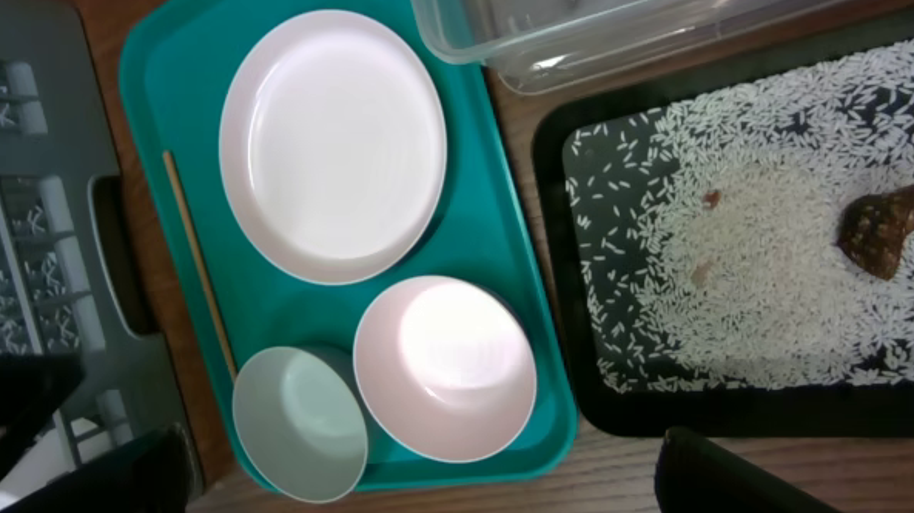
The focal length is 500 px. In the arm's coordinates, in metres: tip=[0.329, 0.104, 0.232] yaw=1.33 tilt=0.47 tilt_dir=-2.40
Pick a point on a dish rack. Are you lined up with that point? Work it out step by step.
Dish rack: pixel (36, 295)
Going straight down, the gripper lands at: (570, 267)
Gap right in the picture ~ -0.396 m
Gap up in the picture ~ -0.040 m
Picture right, in the arm's axes = (cos(yaw), sin(yaw)) = (cos(1.33), sin(1.33)) = (0.238, 0.971)
Picture up, in the arm's axes = (-sin(yaw), cos(yaw)) = (-0.971, 0.238)
Move = gap right * picture right + gap up * picture up = -0.396 * (0.238, 0.971) + (-0.040) * (-0.971, 0.238) = (-0.055, -0.394) m
Target = tip + move = (0.329, 0.104) + (-0.055, -0.394) = (0.274, -0.290) m
Distance to move = sqrt((-0.055)**2 + (-0.394)**2) = 0.398 m
Lined up (within 0.02 m)? 0.398 >= 0.02, so no
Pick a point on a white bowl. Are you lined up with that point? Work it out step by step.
White bowl: pixel (444, 359)
Going straight down, the gripper lands at: (570, 267)
Gap right in the picture ~ -0.080 m
Gap up in the picture ~ -0.072 m
Picture right, in the arm's axes = (cos(yaw), sin(yaw)) = (cos(1.33), sin(1.33)) = (0.238, 0.971)
Picture up, in the arm's axes = (-sin(yaw), cos(yaw)) = (-0.971, 0.238)
Move = gap right * picture right + gap up * picture up = -0.080 * (0.238, 0.971) + (-0.072) * (-0.971, 0.238) = (0.051, -0.095) m
Target = tip + move = (0.329, 0.104) + (0.051, -0.095) = (0.380, 0.009) m
Distance to move = sqrt(0.051**2 + (-0.095)**2) = 0.108 m
Lined up (within 0.02 m)? 0.108 >= 0.02, so no
